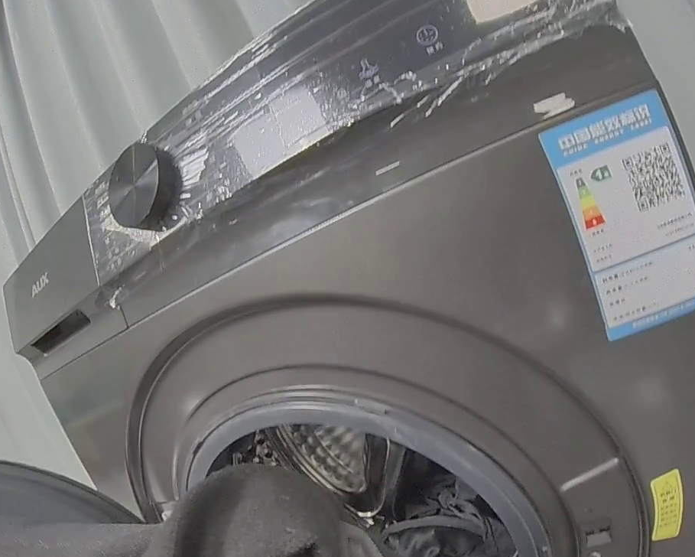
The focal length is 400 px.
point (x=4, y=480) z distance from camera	0.264 metres
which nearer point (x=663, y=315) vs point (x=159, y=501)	point (x=663, y=315)
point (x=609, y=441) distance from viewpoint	0.200 metres
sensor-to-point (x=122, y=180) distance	0.252 metres
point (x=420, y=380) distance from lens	0.236 metres
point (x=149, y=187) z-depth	0.239 metres
